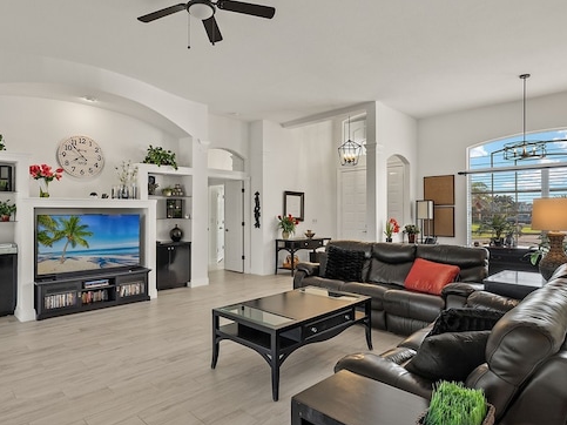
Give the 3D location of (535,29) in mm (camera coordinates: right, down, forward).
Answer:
(2692, -1954, 4094)

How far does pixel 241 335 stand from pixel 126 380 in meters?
0.96

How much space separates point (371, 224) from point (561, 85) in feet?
11.8

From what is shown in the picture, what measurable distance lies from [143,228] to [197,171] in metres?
1.42

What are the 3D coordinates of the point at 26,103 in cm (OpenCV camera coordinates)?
(-356, -150, 504)

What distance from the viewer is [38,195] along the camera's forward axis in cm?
507

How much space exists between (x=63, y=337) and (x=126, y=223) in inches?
77.8

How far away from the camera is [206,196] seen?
674 centimetres

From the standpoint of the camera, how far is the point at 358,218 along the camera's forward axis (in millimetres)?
9074

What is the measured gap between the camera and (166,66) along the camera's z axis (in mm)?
4897

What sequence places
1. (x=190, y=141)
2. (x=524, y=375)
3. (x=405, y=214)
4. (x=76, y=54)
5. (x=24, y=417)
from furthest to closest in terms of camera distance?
1. (x=405, y=214)
2. (x=190, y=141)
3. (x=76, y=54)
4. (x=24, y=417)
5. (x=524, y=375)

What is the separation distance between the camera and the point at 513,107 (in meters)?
6.88

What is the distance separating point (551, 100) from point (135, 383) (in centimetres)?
747

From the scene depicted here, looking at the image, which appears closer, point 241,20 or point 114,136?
point 241,20

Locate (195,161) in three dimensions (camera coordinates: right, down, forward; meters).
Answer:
(-1.56, -0.90, 6.54)

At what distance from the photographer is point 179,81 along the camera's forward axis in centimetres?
545

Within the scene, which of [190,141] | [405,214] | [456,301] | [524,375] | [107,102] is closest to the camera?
[524,375]

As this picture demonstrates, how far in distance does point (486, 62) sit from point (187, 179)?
4.84 m

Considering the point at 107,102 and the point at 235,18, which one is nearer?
the point at 235,18

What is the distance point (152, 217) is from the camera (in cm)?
573

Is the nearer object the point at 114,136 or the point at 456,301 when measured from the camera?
the point at 456,301

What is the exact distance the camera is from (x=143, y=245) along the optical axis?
18.9 feet

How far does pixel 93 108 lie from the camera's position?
18.7ft
